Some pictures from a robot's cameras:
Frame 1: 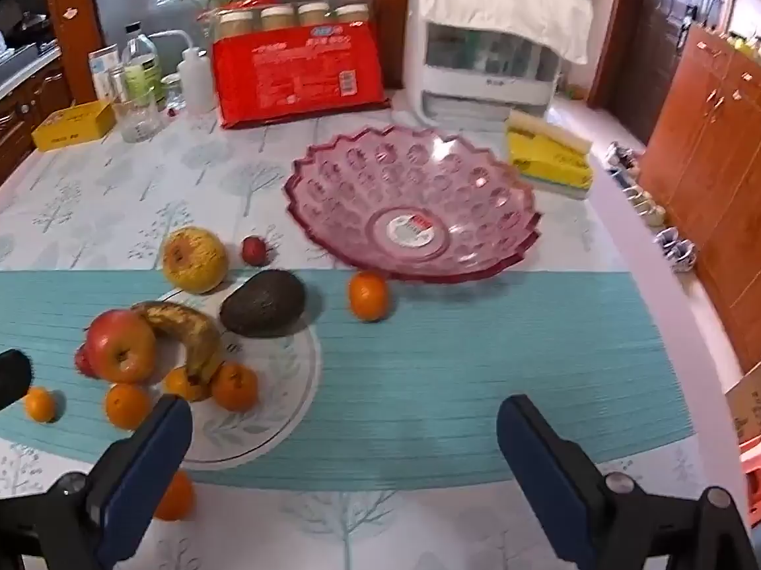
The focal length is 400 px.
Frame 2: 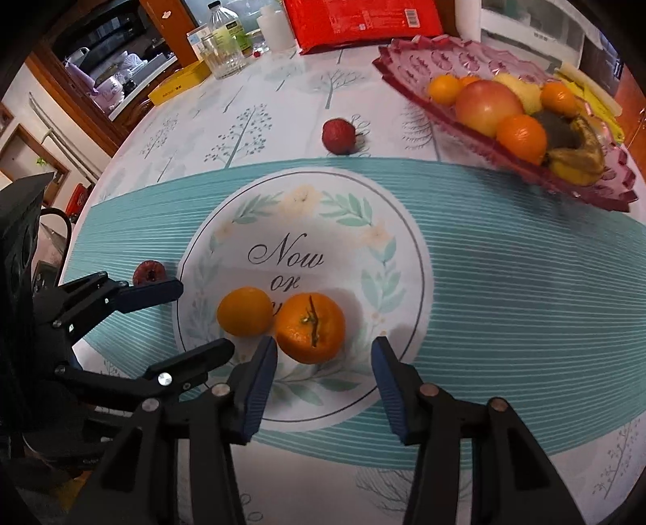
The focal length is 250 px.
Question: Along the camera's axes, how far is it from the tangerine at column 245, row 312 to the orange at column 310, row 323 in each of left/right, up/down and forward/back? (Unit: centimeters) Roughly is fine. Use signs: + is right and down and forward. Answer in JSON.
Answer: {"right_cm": 4, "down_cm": 0, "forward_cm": -2}

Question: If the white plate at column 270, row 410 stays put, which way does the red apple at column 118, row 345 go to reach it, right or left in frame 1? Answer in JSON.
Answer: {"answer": "right"}

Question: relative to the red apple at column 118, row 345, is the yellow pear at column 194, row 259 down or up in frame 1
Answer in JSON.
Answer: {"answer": "up"}

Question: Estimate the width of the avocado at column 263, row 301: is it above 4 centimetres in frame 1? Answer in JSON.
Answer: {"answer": true}

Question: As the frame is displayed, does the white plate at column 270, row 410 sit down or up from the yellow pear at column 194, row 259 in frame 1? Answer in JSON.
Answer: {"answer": "down"}

